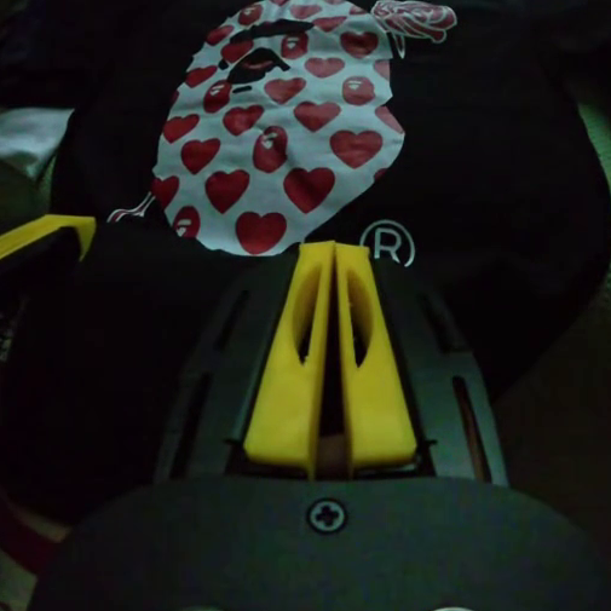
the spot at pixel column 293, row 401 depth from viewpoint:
7.3 cm
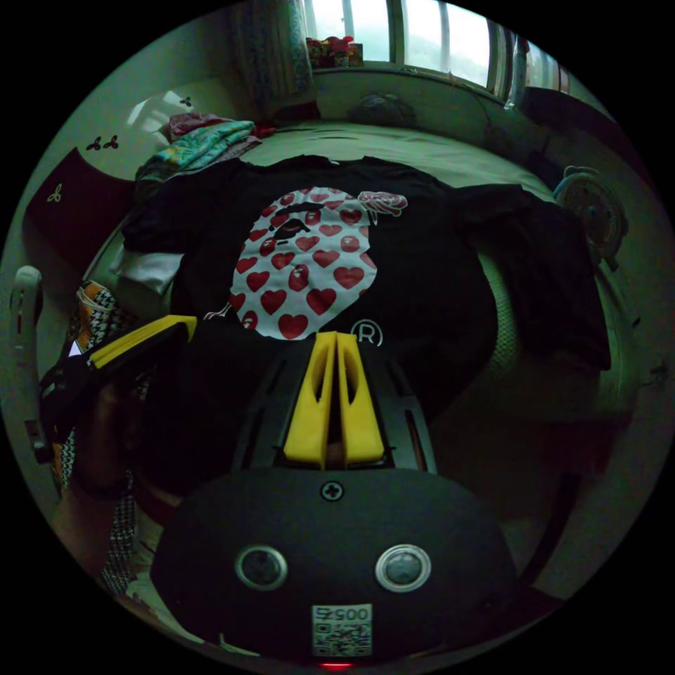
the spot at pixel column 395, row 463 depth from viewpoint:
5.6 cm
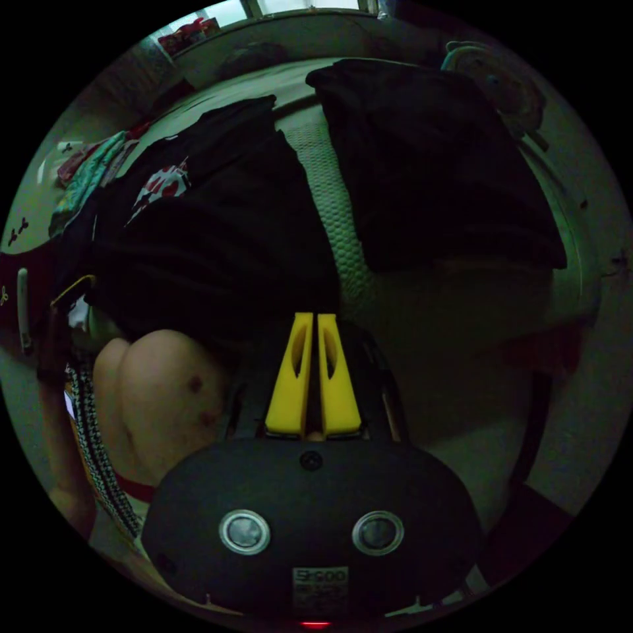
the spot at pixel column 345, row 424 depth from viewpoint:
6.1 cm
